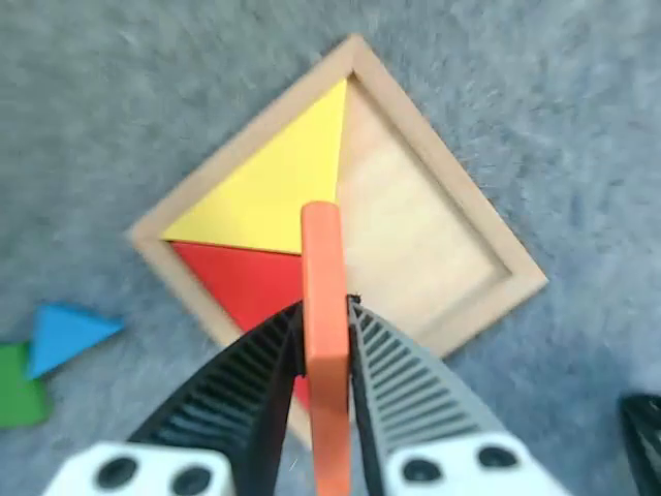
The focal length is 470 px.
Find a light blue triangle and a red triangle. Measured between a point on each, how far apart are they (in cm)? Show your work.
Light blue triangle: pixel (68, 329), depth: about 20.1 cm
Red triangle: pixel (242, 283), depth: about 19.5 cm
Difference across the image: about 7.8 cm
Depth difference = 20.1 - 19.5 = 0.6 cm
Total distance = sqrt(difference across the image^2 + depth difference^2) = sqrt(7.8^2 + 0.6^2) = 7.8 cm
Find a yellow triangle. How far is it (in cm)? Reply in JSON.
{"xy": [275, 186], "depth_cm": 18.8}
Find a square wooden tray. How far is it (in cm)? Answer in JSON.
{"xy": [450, 171], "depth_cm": 18.5}
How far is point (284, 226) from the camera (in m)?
0.19
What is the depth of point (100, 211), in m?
0.20
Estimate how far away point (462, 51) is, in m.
0.18
